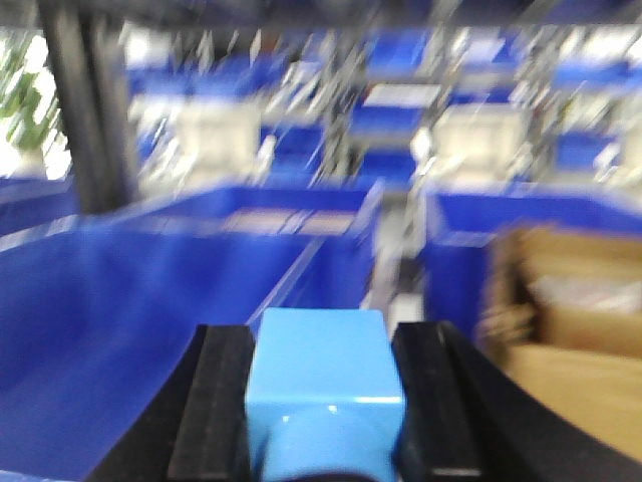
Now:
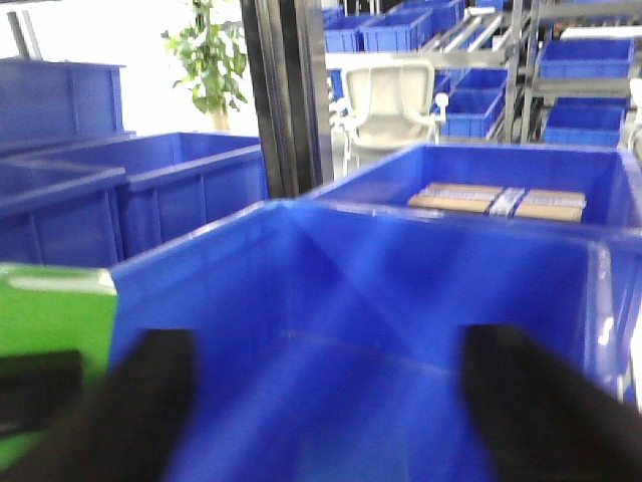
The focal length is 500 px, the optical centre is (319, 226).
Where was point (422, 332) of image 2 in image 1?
hidden
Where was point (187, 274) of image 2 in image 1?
out of view
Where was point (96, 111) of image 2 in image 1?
out of view
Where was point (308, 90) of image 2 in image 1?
[118, 135]
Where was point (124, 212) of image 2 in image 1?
out of view
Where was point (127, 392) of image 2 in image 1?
on the gripper
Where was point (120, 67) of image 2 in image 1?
out of view
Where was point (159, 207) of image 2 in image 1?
out of view
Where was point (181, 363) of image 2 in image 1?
on the gripper
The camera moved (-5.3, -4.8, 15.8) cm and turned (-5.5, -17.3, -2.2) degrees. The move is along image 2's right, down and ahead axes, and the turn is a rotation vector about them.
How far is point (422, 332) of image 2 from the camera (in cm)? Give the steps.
Same point in image 1: hidden, so can't triangulate
Estimated depth ≈ 50.3 cm
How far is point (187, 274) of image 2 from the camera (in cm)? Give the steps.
Same point in image 1: out of view, so can't triangulate
Estimated depth ≈ 41.5 cm
